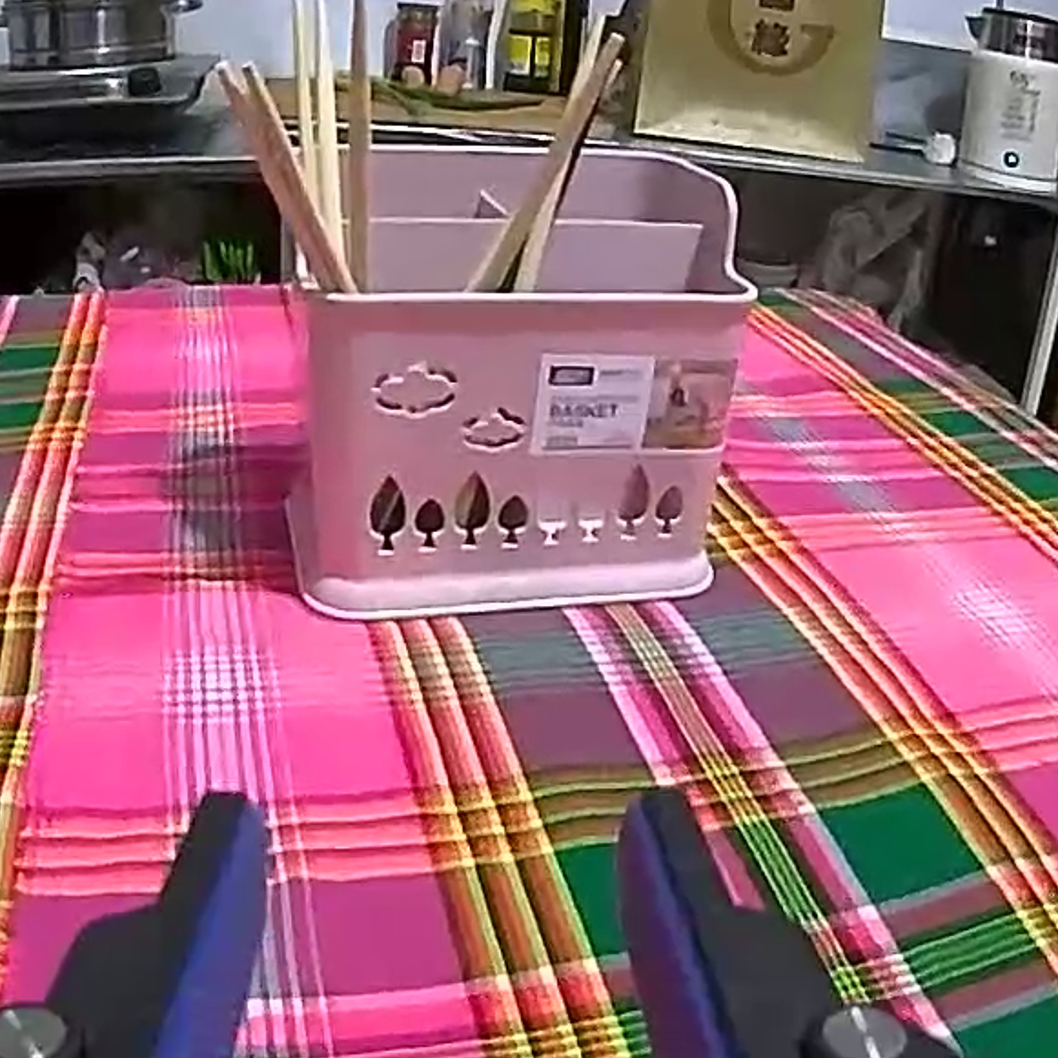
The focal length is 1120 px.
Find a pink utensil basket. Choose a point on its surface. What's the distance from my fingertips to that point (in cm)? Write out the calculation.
Where the fingertips would meet: at (434, 823), depth ≈ 13.1 cm
Pink utensil basket: at (507, 452), depth ≈ 35.8 cm
Ahead = object depth - fingertip depth = 35.8 - 13.1 = 22.7 cm
Right of the fingertips ≈ 2.3 cm
Down from the fingertips ≈ -6.0 cm
Distance = √(ahead² + right² + down²) = √(22.7² + 2.3² + (-6.0)²) = 23.6 cm
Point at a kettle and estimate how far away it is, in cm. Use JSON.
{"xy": [1022, 99], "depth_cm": 124.0}
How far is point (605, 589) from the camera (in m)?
0.39
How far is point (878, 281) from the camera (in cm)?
166.1
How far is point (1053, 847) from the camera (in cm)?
27.6
